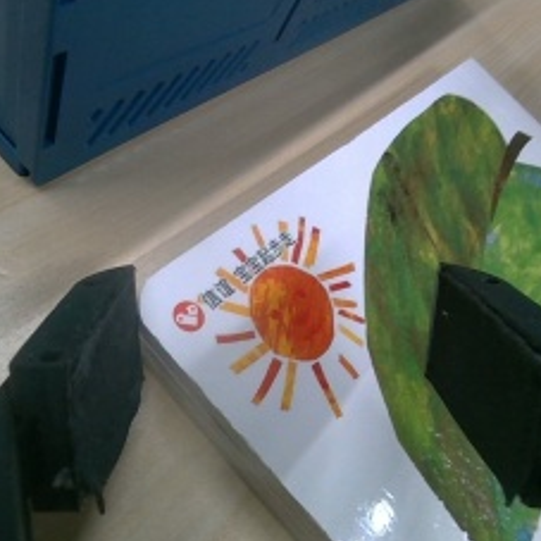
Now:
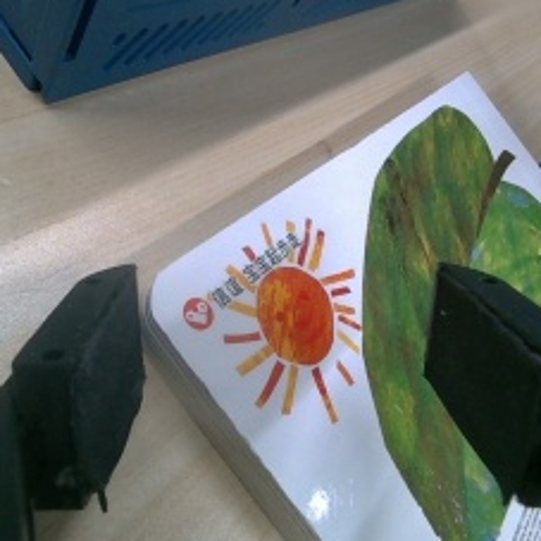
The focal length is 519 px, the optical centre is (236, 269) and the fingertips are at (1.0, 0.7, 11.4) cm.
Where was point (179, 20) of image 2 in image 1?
[155, 83]
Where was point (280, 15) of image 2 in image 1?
[263, 53]
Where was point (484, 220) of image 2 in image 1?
[499, 204]
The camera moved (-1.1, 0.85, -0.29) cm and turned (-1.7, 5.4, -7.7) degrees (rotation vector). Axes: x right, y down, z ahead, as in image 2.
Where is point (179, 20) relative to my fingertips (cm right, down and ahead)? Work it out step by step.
In image 1: (155, 83)
Lens distortion: small
Without the rotation = (155, 83) rotated by (1.7, -5.4, 7.7) degrees = (131, 49)
Parallax in x = 131 - 179 = -48 px
Pixels from centre = 131 - 236 = -105 px
Depth = (focal length · move right - pixels from centre · move ahead) / parallax = (519 · (-1.1) - (-105) · (-0.29)) / (-48) = (-570.9 - 30.45) / (-48) = -601.35 / (-48) = 12.5 cm
Right of the camera = (x - centre x) · depth / focal length = (179 - 236) · 12.5 / 519 = -1.4 cm
Down from the camera = (y - centre y) · depth / focal length = (20 - 269) · 12.5 / 519 = -6.0 cm
From the fingertips = (right, down, depth) - fingertips = (-1.4, -6.0, 12.5) - (1.0, 0.7, 11.4) = (-2.4, -6.7, 1.1) cm
Between the fingers? no
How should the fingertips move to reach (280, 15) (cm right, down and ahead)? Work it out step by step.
In image 1: (263, 53)
Lens distortion: small
Without the rotation = (263, 53) rotated by (1.7, -5.4, 7.7) degrees = (244, 38)
Parallax in x = 244 - 280 = -36 px
Pixels from centre = 244 - 236 = 8 px
Depth = (focal length · move right - pixels from centre · move ahead) / parallax = (519 · (-1.1) - 8 · (-0.29)) / (-36) = (-570.9 - (-2.32)) / (-36) = -568.58 / (-36) = 15.8 cm
Right of the camera = (x - centre x) · depth / focal length = (280 - 236) · 15.8 / 519 = 1.3 cm
Down from the camera = (y - centre y) · depth / focal length = (15 - 269) · 15.8 / 519 = -7.7 cm
From the fingertips = (right, down, depth) - fingertips = (1.3, -7.7, 15.8) - (1.0, 0.7, 11.4) = (0.3, -8.4, 4.4) cm
Between the fingers? no
